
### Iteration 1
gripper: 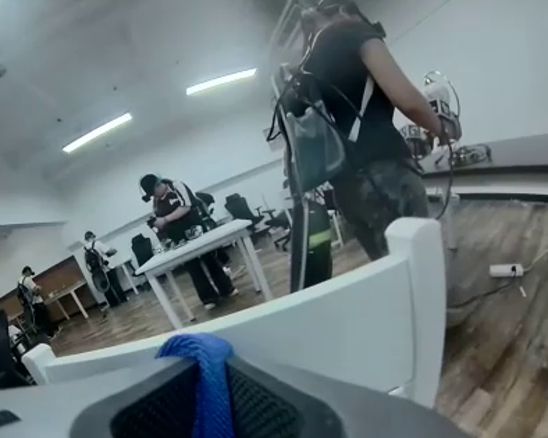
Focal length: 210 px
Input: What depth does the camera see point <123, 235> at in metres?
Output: 3.59

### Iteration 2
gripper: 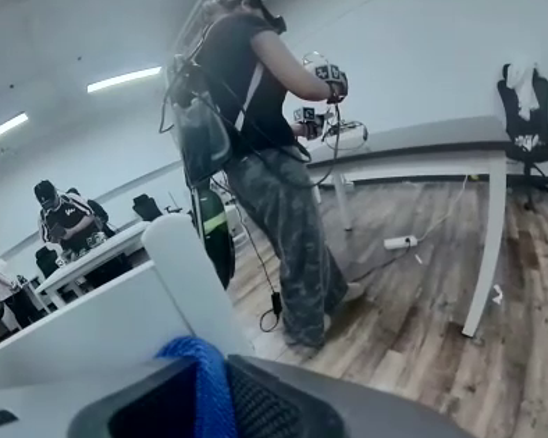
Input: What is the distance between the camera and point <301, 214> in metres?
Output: 0.67

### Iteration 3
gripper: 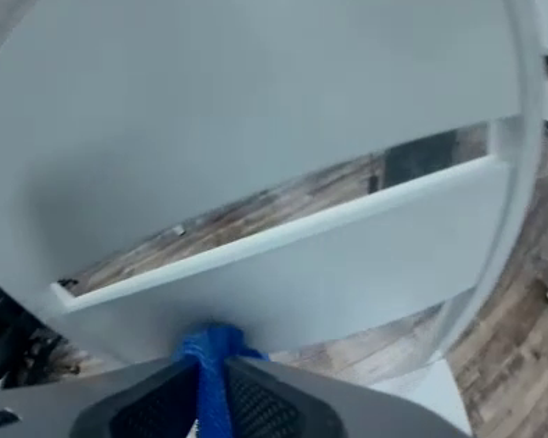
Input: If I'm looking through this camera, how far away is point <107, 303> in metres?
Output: 0.09

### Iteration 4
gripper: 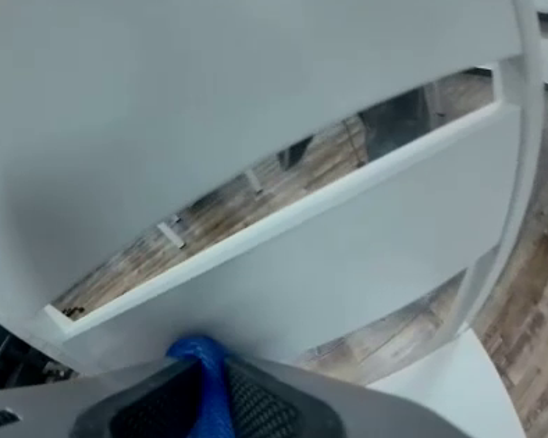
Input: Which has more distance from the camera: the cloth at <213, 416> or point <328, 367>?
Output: point <328, 367>
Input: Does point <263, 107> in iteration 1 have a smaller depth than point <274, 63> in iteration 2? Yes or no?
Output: No
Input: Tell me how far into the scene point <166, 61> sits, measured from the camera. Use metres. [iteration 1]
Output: 2.64
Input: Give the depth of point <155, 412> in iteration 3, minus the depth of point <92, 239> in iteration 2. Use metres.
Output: -1.21
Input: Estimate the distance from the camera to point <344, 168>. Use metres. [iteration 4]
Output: 1.40
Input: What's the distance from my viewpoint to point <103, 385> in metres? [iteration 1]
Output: 0.05
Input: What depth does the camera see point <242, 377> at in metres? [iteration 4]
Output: 0.08
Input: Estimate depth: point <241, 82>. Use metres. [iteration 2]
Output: 0.55
